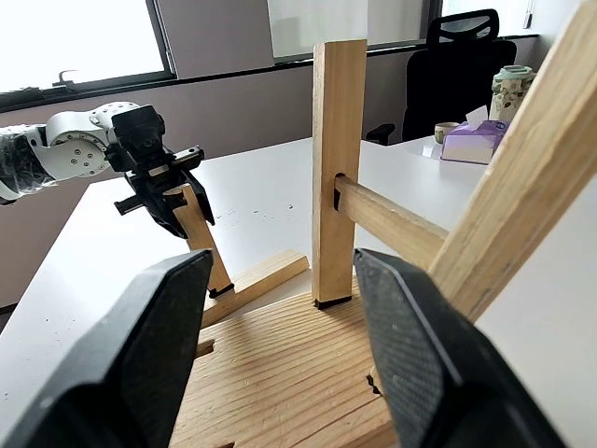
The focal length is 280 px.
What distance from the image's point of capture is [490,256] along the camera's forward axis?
0.117 meters

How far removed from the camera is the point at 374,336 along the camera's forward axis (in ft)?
0.286

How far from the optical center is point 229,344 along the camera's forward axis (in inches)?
9.57

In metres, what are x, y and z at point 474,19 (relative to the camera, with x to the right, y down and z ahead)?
(0.890, -1.075, 1.364)

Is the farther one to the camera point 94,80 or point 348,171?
point 94,80

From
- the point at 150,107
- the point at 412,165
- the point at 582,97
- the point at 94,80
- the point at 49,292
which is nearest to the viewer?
the point at 582,97

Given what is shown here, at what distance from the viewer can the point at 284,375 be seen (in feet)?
0.698

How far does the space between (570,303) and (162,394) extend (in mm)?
349

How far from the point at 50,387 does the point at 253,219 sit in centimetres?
44.7

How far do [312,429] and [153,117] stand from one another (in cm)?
27.6

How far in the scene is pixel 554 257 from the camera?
318 millimetres

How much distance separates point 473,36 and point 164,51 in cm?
147.6

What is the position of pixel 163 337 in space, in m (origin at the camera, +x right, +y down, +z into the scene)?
(-0.031, 0.024, 0.070)

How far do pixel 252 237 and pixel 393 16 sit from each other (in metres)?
1.791

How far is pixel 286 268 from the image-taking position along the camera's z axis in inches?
13.33

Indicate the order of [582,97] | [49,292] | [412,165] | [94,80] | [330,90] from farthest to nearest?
[94,80]
[412,165]
[49,292]
[330,90]
[582,97]

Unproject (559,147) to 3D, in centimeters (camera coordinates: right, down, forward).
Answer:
(8.5, -3.0, 8.9)

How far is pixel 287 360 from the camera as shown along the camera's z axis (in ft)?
0.733

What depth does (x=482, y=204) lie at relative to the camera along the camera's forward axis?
0.367 feet

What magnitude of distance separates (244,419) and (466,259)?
0.553ft

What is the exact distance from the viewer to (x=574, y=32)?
78mm

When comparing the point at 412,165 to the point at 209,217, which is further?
the point at 412,165

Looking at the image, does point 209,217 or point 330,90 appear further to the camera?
point 209,217
